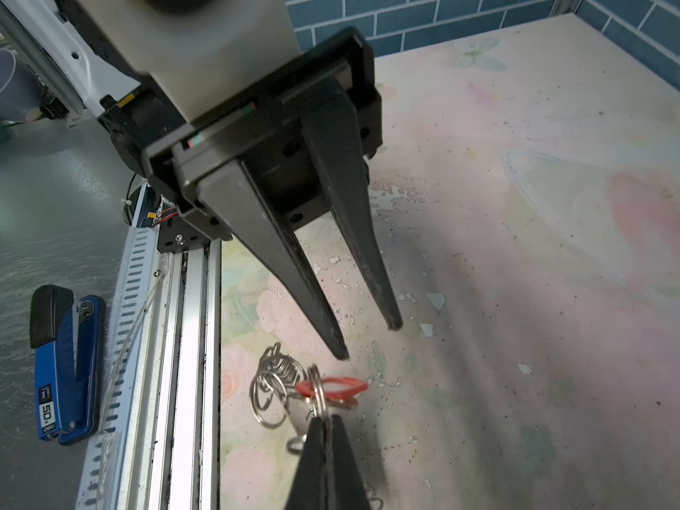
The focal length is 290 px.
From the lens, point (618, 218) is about 376 millimetres away.
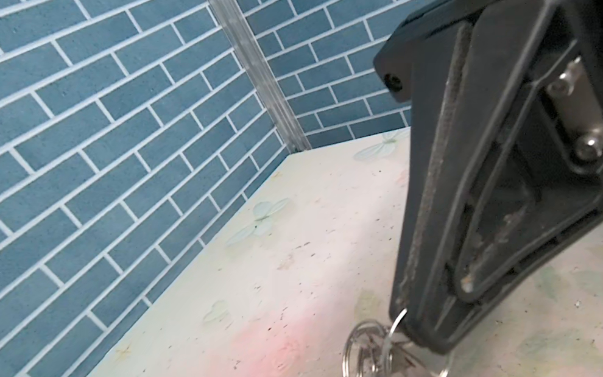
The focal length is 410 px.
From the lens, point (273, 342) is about 415 millimetres away.
